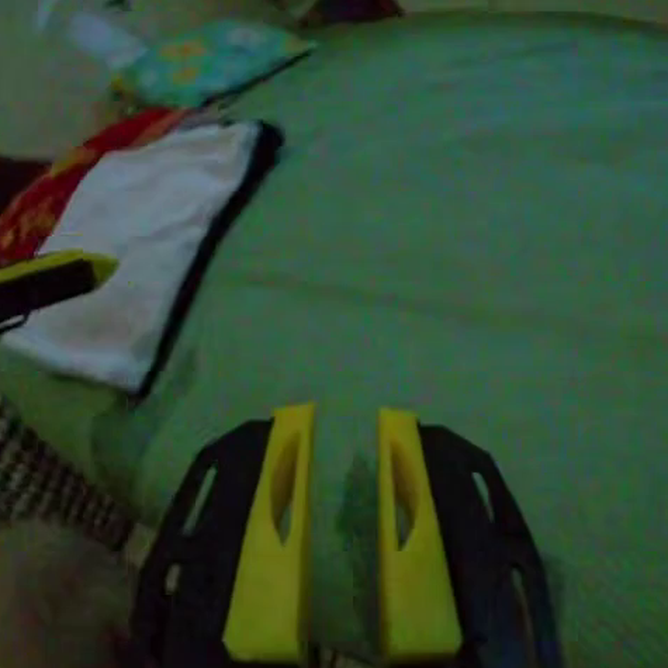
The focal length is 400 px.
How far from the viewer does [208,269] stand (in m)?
0.494

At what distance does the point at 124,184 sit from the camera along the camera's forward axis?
59.0cm

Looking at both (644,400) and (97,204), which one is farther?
(97,204)

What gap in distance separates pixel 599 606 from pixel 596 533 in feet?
0.139

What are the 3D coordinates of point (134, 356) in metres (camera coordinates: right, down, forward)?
(-0.236, 0.018, 0.440)

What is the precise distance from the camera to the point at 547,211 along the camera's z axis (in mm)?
356

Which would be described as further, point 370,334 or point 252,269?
point 252,269

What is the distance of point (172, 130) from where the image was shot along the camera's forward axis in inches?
35.72

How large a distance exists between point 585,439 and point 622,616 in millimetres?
110

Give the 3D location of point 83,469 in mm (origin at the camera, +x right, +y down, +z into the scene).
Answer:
(-325, 155, 431)

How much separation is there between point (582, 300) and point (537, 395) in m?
0.098

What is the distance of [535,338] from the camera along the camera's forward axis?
0.271 meters

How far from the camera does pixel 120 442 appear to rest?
15.63 inches

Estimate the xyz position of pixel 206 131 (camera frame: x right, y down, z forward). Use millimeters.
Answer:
(-206, -336, 602)

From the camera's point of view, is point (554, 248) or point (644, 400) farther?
point (554, 248)

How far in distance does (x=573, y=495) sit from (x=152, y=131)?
1119mm

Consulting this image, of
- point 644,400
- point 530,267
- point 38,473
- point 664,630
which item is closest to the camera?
point 664,630

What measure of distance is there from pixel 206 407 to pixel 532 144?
488mm

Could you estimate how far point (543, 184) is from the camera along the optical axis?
385 millimetres

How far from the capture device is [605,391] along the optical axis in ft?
0.736

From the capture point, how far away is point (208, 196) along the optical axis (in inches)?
20.94

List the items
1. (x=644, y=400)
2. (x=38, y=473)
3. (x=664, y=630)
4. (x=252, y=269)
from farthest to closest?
(x=38, y=473)
(x=252, y=269)
(x=644, y=400)
(x=664, y=630)

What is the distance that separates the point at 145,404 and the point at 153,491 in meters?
0.105
